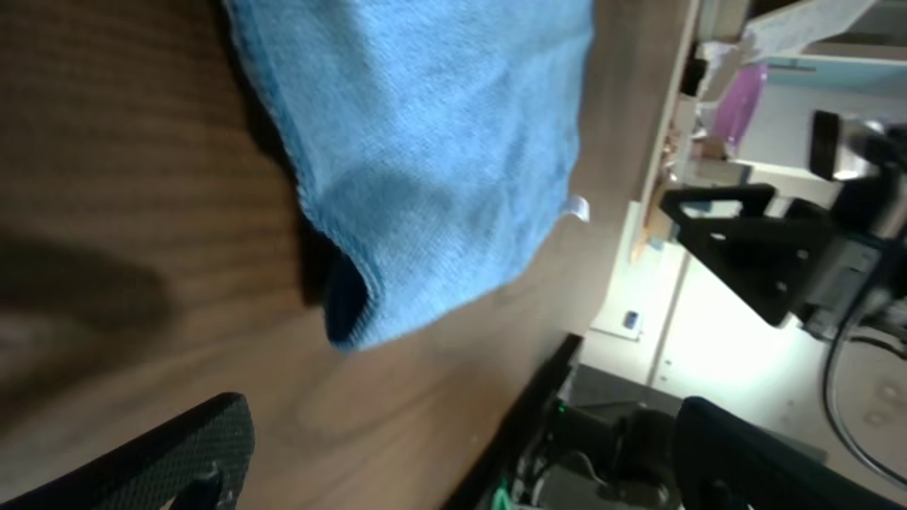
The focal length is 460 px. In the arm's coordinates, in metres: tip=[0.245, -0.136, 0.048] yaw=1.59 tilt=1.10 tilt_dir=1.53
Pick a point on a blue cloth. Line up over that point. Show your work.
Blue cloth: at (420, 91)
Where the gripper would land: (236, 327)
Offset right in the picture ≈ 0.087 m
Offset up in the picture ≈ 0.046 m
Picture right, in the arm's axes = (cos(yaw), sin(yaw)) = (cos(1.59), sin(1.59)) = (-0.019, 1.000)
Picture up, in the arm's axes = (-sin(yaw), cos(yaw)) = (-1.000, -0.019)
Move = offset right * picture right + offset up * picture up = 0.087 * (-0.019, 1.000) + 0.046 * (-1.000, -0.019) = (-0.048, 0.086) m
New position = tip + move = (0.245, -0.136) + (-0.048, 0.086) = (0.197, -0.050) m
Length of the move = sqrt((-0.048)^2 + 0.086^2) = 0.098 m
Lined up to begin with (within 0.02 m)? 0.098 >= 0.02, so no
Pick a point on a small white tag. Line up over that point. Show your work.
Small white tag: at (574, 206)
Where the gripper would land: (236, 327)
Offset right in the picture ≈ 0.301 m
Offset up in the picture ≈ -0.074 m, after correcting for the viewing angle (in raw pixels, the point is above the landing spot)
Picture right, in the arm's axes = (cos(yaw), sin(yaw)) = (cos(1.59), sin(1.59)) = (-0.019, 1.000)
Picture up, in the arm's axes = (-sin(yaw), cos(yaw)) = (-1.000, -0.019)
Move = offset right * picture right + offset up * picture up = 0.301 * (-0.019, 1.000) + (-0.074) * (-1.000, -0.019) = (0.068, 0.302) m
New position = tip + move = (0.245, -0.136) + (0.068, 0.302) = (0.313, 0.166) m
Length of the move = sqrt(0.068^2 + 0.302^2) = 0.310 m
Lined up to begin with (within 0.02 m)? 0.310 >= 0.02, so no
